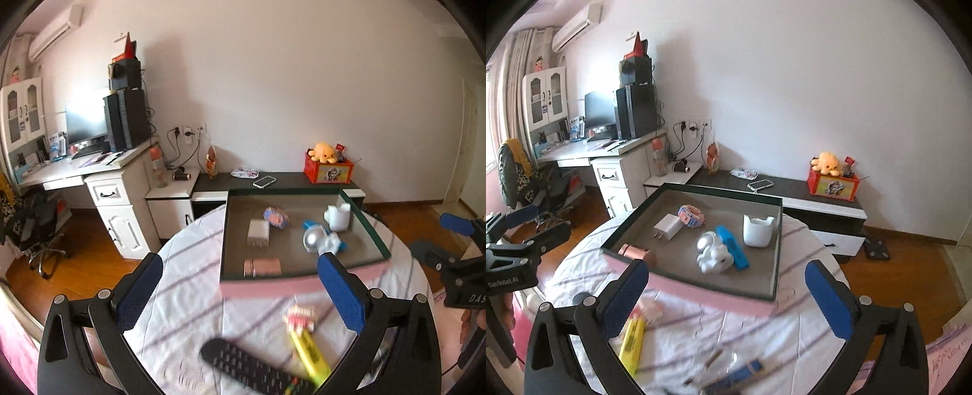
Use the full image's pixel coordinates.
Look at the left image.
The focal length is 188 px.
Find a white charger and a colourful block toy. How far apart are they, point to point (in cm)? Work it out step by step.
White charger: at (258, 232), depth ≈ 33.9 cm
Colourful block toy: at (275, 217), depth ≈ 35.2 cm
Gap in the image plane ≈ 4.4 cm
Depth gap = 35.2 − 33.9 = 1.3 cm
Total distance = √(gap in the image plane² + depth gap²) = √(4.4² + 1.3²) = 4.6 cm
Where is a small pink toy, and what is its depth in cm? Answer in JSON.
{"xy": [299, 319], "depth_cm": 18.8}
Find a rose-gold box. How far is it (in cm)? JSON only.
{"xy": [263, 267], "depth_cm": 24.4}
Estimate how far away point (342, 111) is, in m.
1.141
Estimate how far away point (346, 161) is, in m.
1.200
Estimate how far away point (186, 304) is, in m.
0.236
